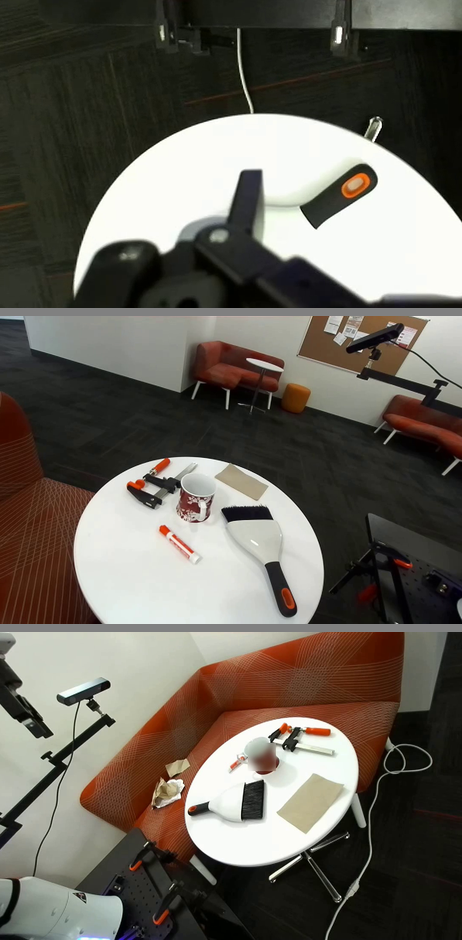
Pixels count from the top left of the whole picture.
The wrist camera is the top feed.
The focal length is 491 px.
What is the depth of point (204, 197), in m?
0.667
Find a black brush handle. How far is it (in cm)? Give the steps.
Pixel: (338, 198)
Endpoints: (307, 220), (373, 170)
Size in pixels = sqrt((373 - 307)**2 + (220 - 170)**2) = 83 px
Physical size ~ 10.4 cm
Distance from the camera = focal length * physical size / size in pixels = 491 * 10.4 / 83 = 61.5 cm
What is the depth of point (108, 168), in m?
1.506
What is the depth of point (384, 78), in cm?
137.3
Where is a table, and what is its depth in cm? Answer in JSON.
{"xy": [158, 191], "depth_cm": 67.8}
